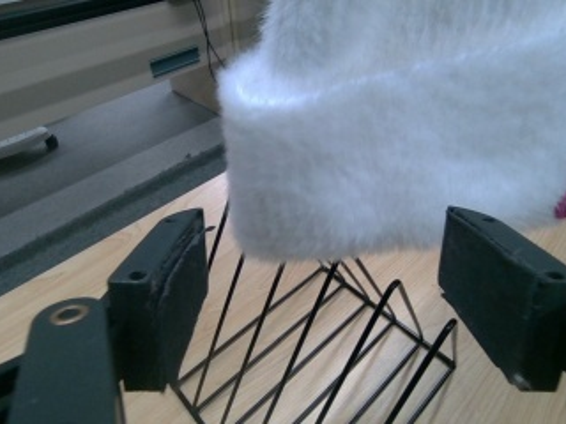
| range the surface at (32, 128) to the surface at (4, 352) | 107.4 centimetres |
| estimated depth of the surface at (32, 128) | 119.7 centimetres |
| nearer to lens (the surface at (175, 119) / the surface at (4, 352)) | The surface at (4, 352) |
